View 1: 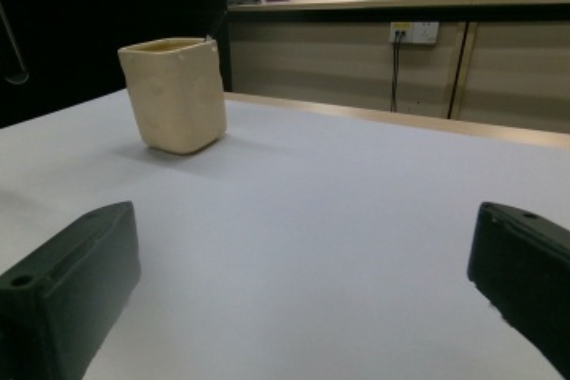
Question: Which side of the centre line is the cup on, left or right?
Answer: left

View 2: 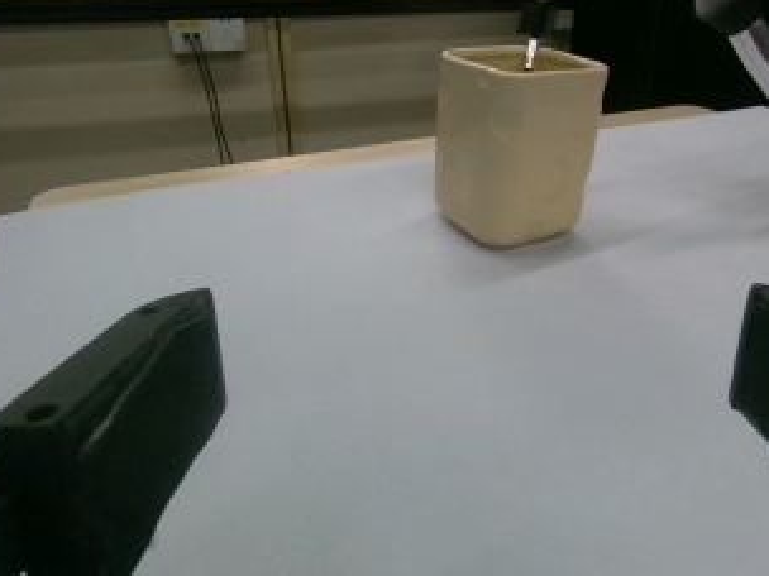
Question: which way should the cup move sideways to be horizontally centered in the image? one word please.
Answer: left

